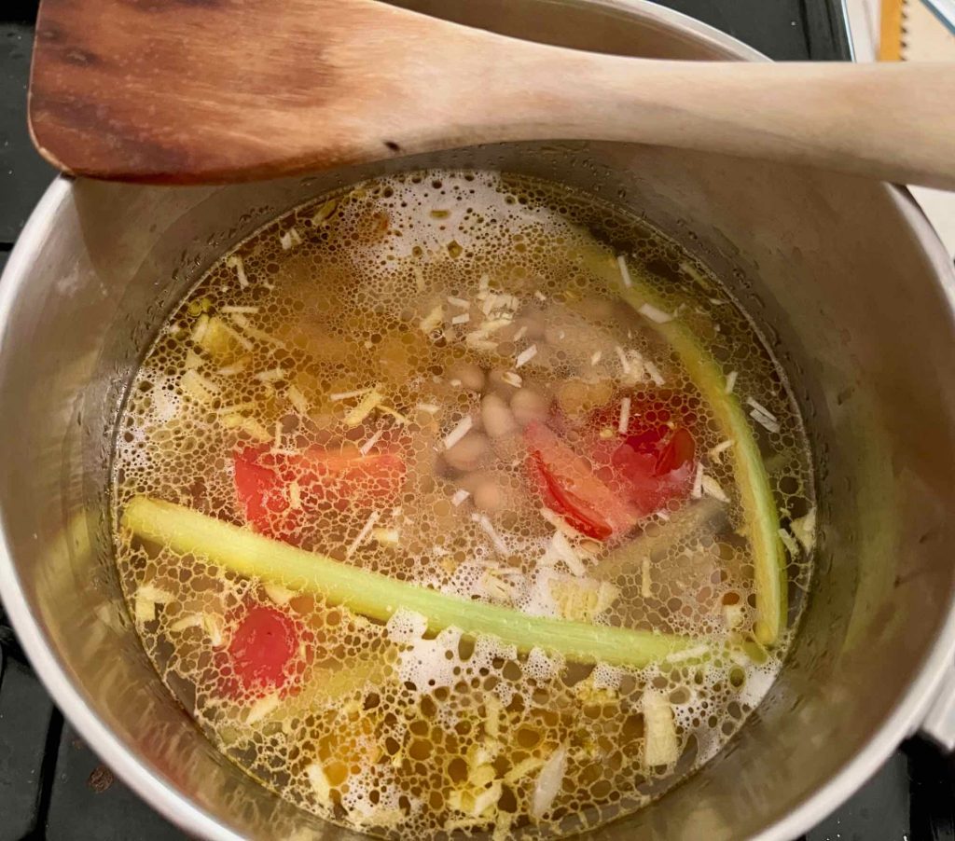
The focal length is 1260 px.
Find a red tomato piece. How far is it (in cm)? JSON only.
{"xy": [313, 484], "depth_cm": 36.7}
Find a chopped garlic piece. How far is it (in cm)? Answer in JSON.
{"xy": [659, 730], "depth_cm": 34.6}
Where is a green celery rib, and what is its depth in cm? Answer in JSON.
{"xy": [385, 587], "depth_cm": 35.3}
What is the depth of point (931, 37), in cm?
40.1
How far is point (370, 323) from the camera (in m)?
0.388
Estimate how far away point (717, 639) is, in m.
0.358
